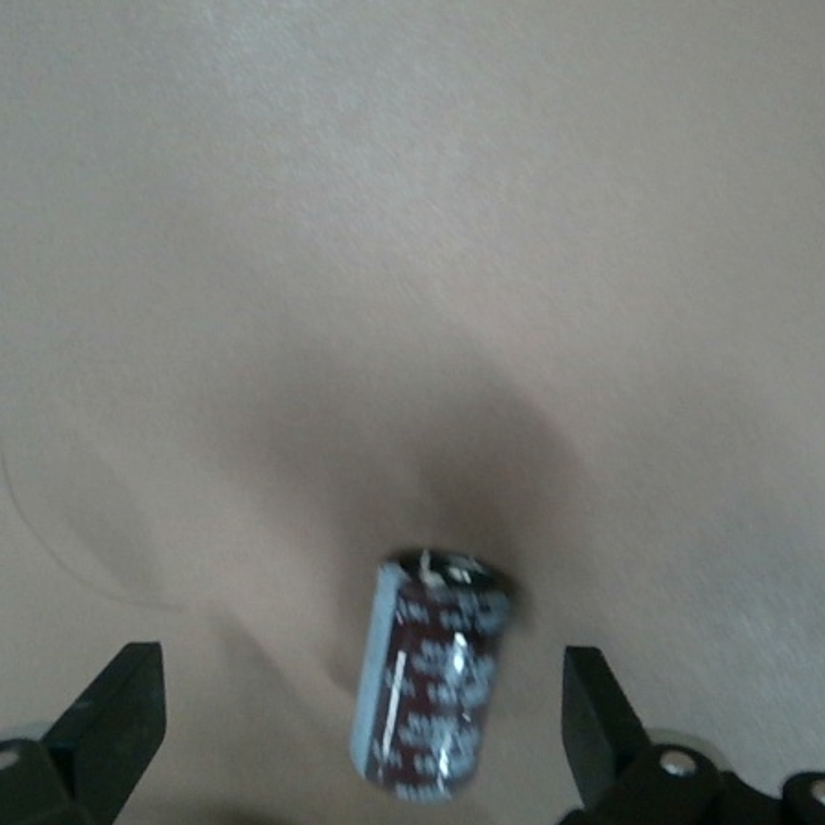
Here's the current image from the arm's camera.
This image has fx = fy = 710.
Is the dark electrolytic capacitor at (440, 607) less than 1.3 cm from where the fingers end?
No.
